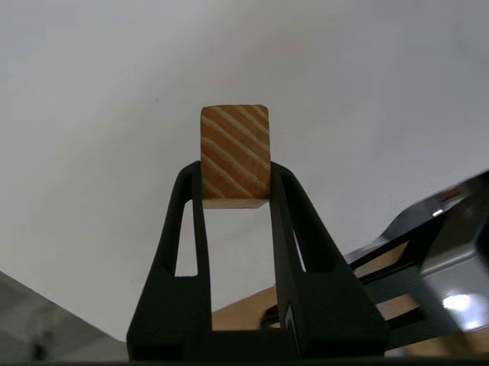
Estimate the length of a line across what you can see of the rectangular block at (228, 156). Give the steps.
Real size: about 2.5 cm
Opposite edges: (200, 156), (270, 156)
Size in pixels = 270 - 200 = 70 px
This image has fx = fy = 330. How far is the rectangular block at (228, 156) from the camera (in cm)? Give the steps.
Distance from the camera = focal length * real size / size in pixels = 330 * 2.5 / 70 = 11.8 cm
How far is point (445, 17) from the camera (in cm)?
21.1
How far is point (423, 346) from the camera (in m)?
0.426
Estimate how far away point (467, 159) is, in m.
0.267
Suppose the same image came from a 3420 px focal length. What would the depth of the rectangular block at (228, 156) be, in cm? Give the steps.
Distance from the camera = focal length * real size / size in pixels = 3420 * 2.5 / 70 = 122.1 cm
